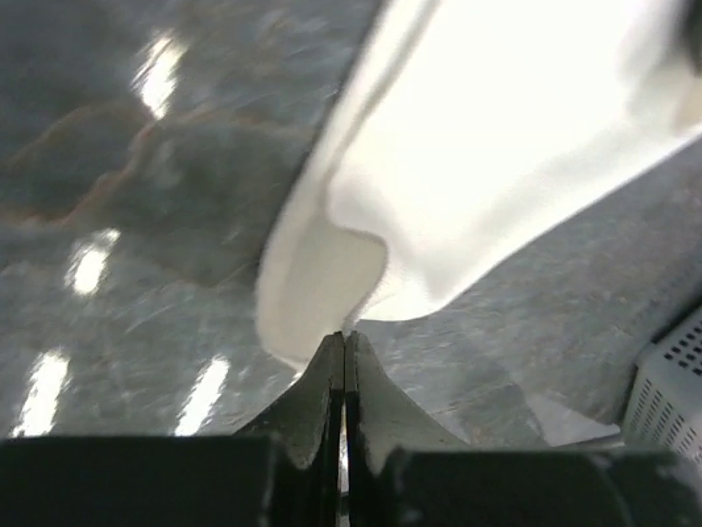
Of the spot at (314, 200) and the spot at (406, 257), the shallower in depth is the spot at (314, 200).
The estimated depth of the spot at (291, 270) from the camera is one hundred eighty-four millimetres.
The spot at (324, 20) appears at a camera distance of one hundred forty-two millimetres.
